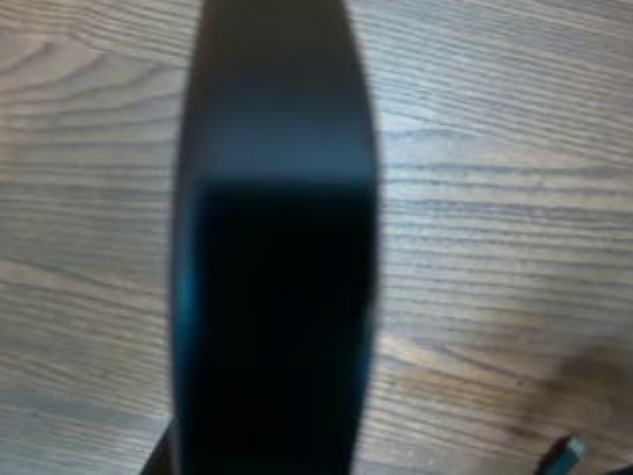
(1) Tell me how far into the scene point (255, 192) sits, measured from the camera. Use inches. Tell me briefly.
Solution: The camera is 1.6 inches from point (255, 192).
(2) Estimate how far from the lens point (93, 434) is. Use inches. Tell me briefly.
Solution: Its depth is about 14.2 inches.
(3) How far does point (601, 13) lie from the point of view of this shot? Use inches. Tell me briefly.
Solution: It's 15.8 inches away.
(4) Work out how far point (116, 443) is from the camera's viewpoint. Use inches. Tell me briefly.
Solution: Looks like 14.3 inches.
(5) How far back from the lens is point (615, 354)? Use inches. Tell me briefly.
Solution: 16.3 inches or so.
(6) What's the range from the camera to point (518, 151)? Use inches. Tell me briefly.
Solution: It's 15.6 inches away.
